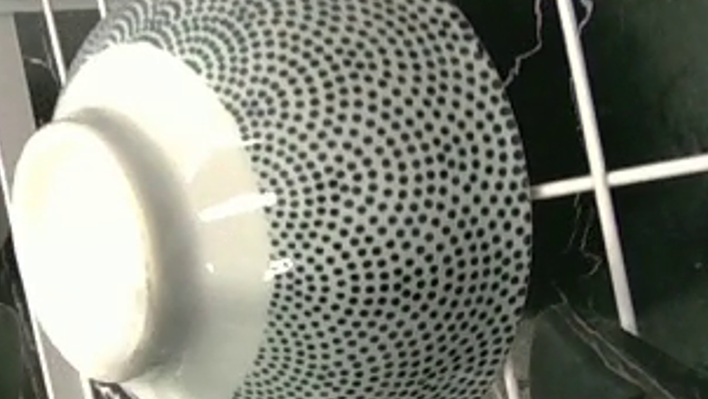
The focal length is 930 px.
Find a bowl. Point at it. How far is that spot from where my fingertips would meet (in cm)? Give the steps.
Where the fingertips would meet: at (274, 321), depth ≈ 14.9 cm
Bowl: at (273, 195), depth ≈ 14.9 cm
Forward = object depth − fingertip depth = 14.9 − 14.9 = 0.0 cm
Right of the fingertips ≈ 0.0 cm
Down from the fingertips ≈ -2.0 cm
Distance = √(forward² + right² + down²) = √(0.0² + 0.0² + (-2.0)²) = 2.0 cm
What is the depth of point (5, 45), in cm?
28.0
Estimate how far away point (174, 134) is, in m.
0.15
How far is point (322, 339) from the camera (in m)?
0.16
